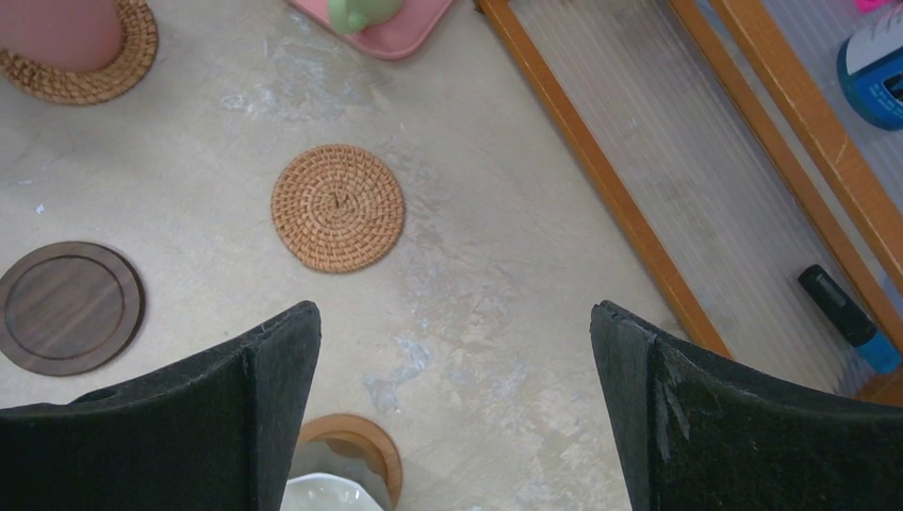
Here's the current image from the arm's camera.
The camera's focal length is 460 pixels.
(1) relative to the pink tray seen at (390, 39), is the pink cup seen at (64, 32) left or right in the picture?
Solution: Left
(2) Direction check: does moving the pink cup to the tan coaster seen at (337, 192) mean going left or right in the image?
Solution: Right
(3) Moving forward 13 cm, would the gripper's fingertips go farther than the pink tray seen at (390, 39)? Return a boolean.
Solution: False
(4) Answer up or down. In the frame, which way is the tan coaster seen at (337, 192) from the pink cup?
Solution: Down
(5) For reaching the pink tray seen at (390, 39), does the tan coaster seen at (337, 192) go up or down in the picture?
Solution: Up
